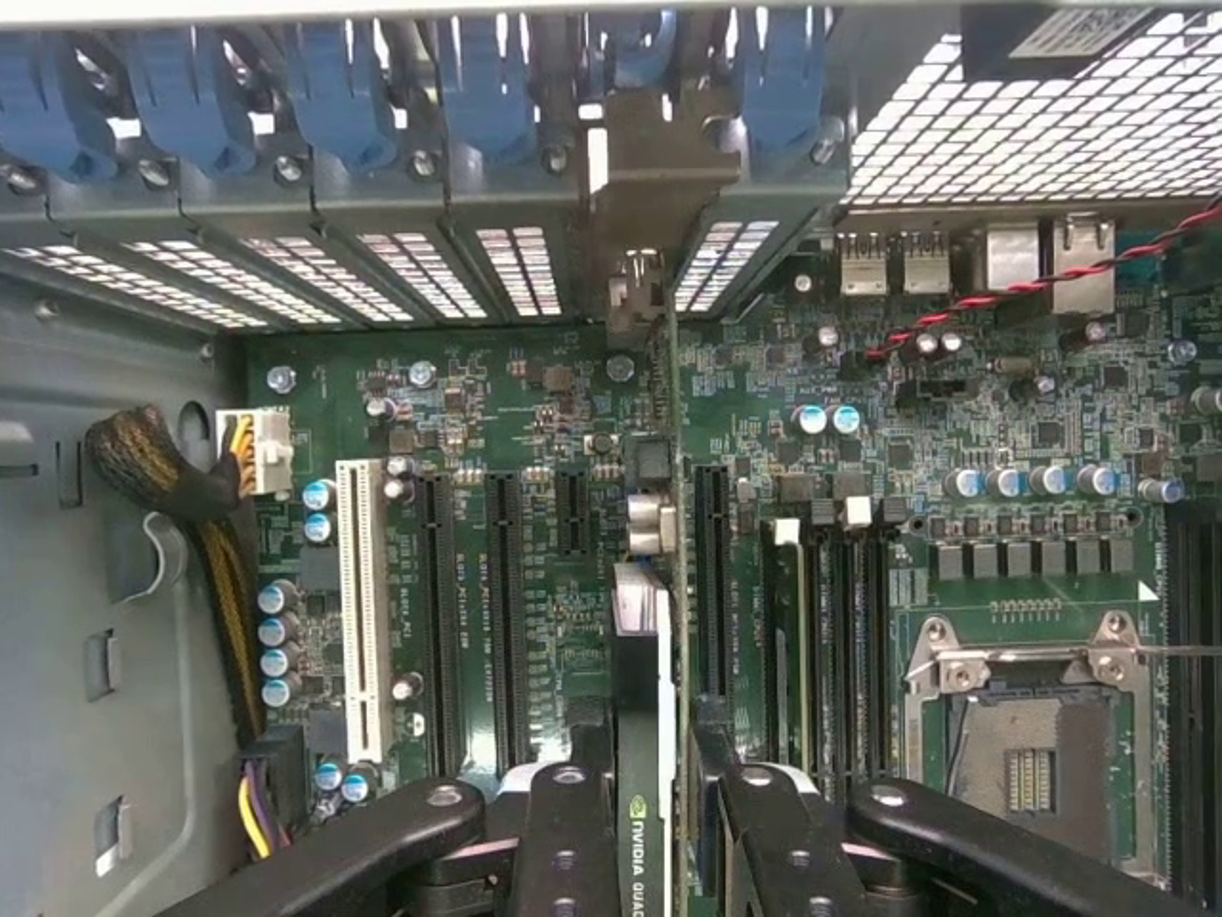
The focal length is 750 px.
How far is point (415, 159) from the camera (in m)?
0.11
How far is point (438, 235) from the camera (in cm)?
13.0
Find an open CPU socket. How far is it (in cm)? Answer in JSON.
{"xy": [1033, 746], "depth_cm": 22.4}
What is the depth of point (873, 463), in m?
0.22
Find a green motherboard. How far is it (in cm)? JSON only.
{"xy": [957, 497], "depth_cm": 22.0}
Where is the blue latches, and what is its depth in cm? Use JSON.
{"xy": [346, 94], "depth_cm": 9.9}
